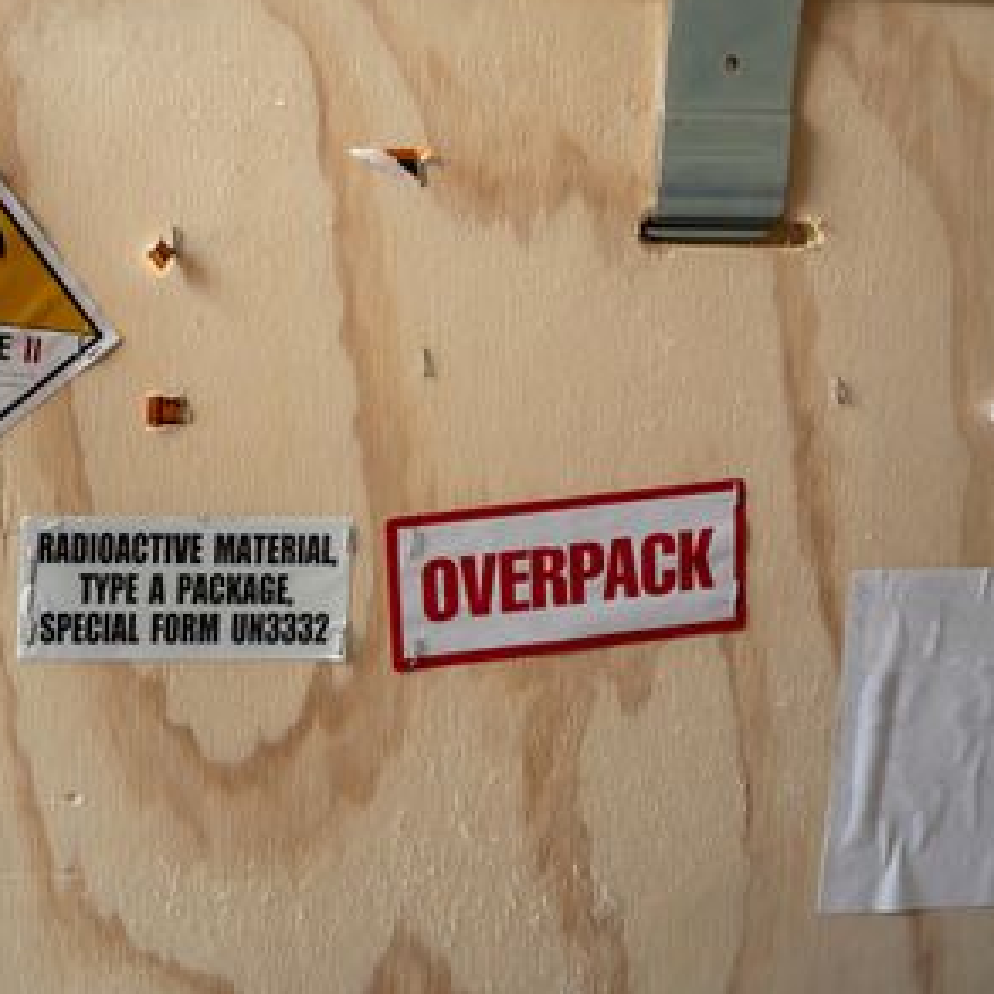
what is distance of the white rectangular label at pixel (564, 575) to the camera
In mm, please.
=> 706 millimeters
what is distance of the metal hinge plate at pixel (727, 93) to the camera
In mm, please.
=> 678 millimeters
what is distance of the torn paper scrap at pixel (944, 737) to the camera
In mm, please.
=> 737 millimeters
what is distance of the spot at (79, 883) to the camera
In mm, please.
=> 702 millimeters
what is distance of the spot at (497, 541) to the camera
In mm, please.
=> 702 millimeters
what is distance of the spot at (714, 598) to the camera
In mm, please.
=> 713 millimeters
